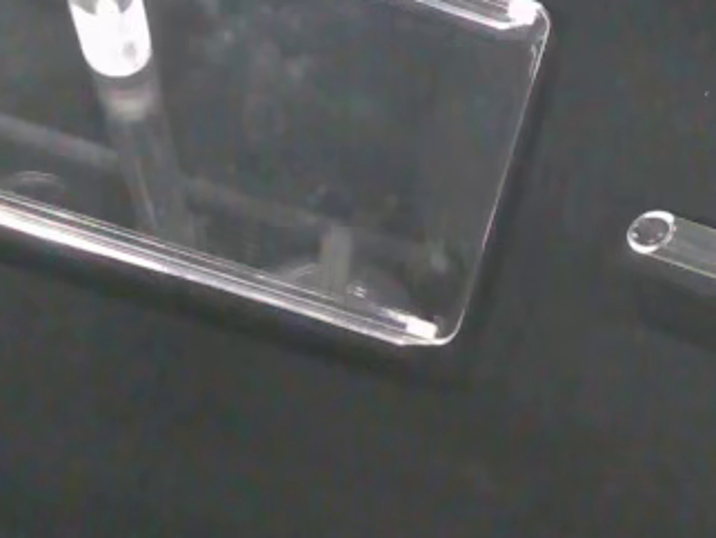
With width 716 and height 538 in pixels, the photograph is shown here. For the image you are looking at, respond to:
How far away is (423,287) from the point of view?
33.0cm

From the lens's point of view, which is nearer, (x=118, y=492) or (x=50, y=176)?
(x=118, y=492)

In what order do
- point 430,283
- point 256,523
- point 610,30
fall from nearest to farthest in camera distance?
point 256,523 < point 430,283 < point 610,30

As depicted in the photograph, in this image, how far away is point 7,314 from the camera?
323mm

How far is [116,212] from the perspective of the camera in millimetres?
332

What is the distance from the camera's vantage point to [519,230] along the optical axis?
0.337 meters

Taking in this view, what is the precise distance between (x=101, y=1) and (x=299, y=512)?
123mm

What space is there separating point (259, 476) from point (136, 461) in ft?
0.091

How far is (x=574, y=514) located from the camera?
31.4 centimetres

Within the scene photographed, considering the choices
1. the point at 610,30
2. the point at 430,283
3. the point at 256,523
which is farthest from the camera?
the point at 610,30

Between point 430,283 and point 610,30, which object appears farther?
point 610,30

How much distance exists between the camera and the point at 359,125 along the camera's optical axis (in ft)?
1.123

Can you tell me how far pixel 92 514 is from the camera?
309 mm

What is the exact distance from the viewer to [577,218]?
33.8cm

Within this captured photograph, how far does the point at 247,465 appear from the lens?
0.314 m

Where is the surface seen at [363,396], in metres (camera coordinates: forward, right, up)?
(0.321, 0.001, -0.030)

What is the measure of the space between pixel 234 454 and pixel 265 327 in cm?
3.1

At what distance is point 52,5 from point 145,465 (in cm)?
11.8

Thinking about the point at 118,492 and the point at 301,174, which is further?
the point at 301,174

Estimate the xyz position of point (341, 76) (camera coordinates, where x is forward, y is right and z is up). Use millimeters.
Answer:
(346, -4, 48)

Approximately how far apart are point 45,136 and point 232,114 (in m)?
0.044

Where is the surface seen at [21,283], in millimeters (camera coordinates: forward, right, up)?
(326, -78, -4)
